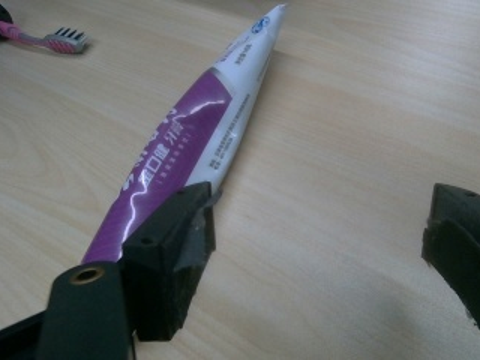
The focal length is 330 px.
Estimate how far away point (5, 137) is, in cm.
19.9
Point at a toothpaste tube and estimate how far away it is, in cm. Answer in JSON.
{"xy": [186, 158], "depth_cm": 14.5}
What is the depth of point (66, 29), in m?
0.242
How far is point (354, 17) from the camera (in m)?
0.235
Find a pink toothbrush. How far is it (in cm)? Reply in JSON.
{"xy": [65, 41], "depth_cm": 23.6}
